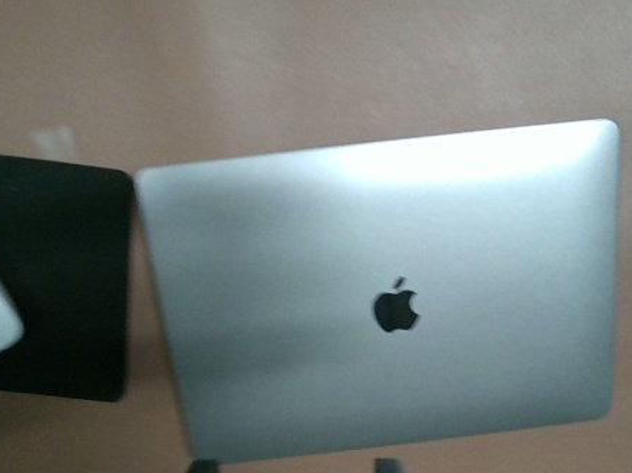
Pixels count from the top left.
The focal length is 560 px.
Question: For a 100 millimetres opening, is the laptop at (399, 290) narrow enough?
A. Yes
B. No
Answer: B

Question: how long is the thing, the laptop at (399, 290)
A. 143 millimetres
B. 304 millimetres
Answer: B

Question: Camera distance of the laptop at (399, 290)?
A. 1117 millimetres
B. 641 millimetres
C. 368 millimetres
Answer: C

